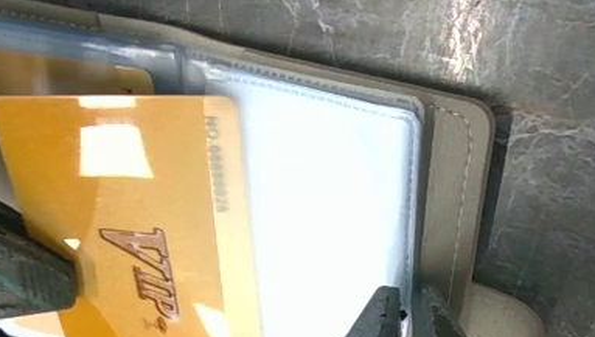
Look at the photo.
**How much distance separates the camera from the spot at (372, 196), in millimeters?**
145 millimeters

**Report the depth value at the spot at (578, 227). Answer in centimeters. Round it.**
13 centimeters

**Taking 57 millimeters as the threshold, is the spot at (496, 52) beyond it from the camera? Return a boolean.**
true

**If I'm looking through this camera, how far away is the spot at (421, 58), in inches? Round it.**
5 inches

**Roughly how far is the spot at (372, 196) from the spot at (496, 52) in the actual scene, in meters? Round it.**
0.04 meters

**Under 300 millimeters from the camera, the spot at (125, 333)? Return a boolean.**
true

